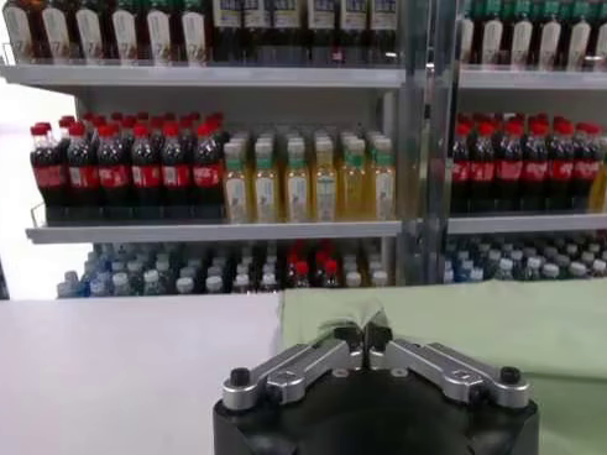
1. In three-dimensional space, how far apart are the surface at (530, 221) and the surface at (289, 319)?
843 mm
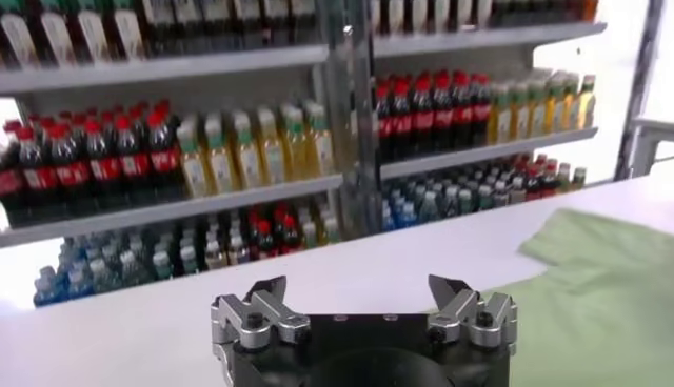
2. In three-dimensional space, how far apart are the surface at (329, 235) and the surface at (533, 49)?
1207 mm
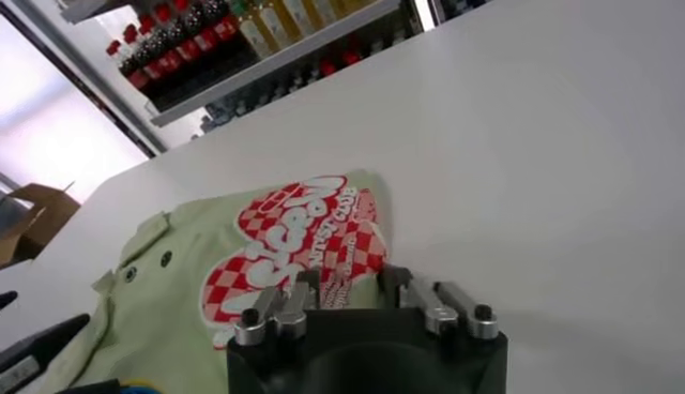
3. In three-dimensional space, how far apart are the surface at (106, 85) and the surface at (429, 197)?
2118 mm
